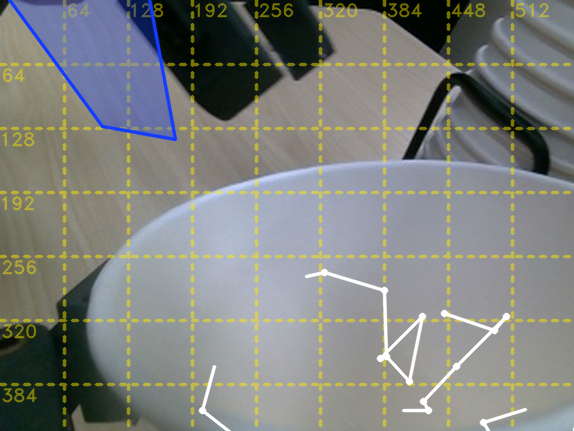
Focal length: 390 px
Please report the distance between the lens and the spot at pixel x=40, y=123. Approx. 27.7 cm.
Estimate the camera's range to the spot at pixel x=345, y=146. Approx. 33.9 cm.
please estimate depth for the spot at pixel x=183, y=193 Approx. 26.0 cm.
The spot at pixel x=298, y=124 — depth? Approx. 34.6 cm.
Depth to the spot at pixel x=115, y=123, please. Approx. 29.4 cm.
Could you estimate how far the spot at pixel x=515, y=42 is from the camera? Approx. 15.1 cm.
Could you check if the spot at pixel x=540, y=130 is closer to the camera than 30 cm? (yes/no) Yes.
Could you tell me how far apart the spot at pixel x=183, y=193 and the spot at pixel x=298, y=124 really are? Approx. 13.3 cm.
